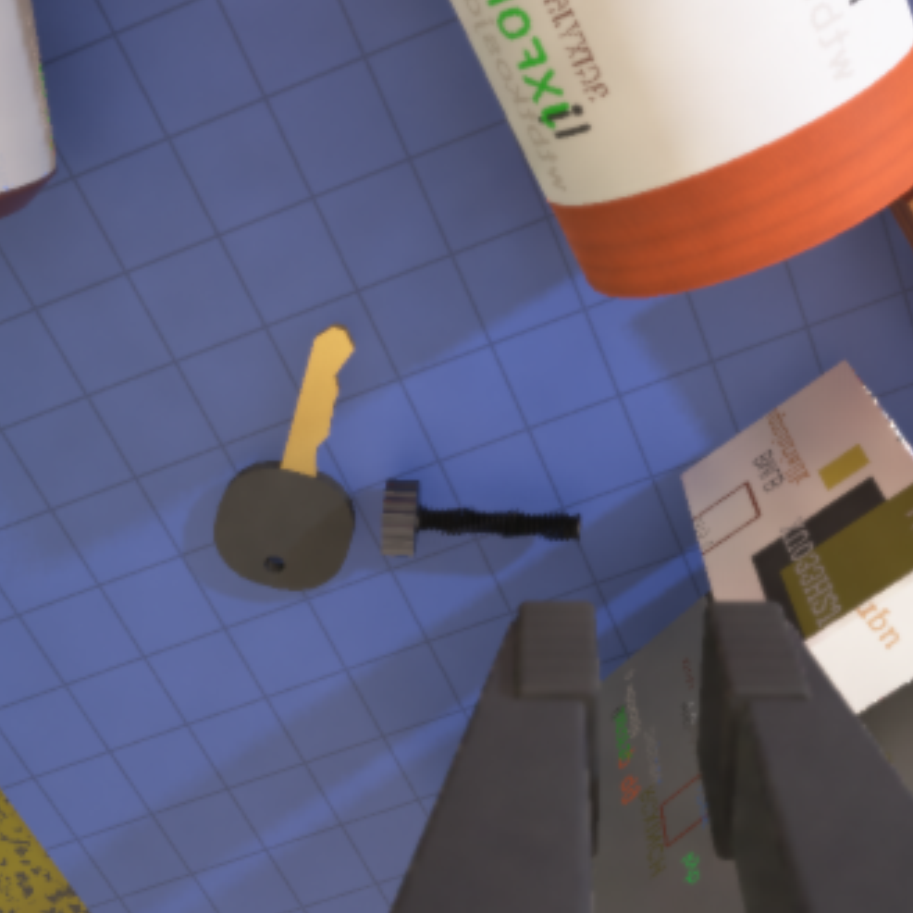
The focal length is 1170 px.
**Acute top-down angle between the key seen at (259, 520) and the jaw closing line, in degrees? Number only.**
72

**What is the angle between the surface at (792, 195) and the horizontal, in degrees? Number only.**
3

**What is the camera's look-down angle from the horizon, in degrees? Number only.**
64

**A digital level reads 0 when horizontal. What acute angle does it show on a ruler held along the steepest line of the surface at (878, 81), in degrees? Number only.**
39

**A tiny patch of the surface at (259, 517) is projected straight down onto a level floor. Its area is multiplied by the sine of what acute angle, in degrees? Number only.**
90

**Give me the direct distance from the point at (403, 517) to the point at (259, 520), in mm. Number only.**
31

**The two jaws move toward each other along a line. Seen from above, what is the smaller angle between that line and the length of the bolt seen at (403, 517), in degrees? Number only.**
4

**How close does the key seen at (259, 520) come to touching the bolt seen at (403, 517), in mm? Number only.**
6

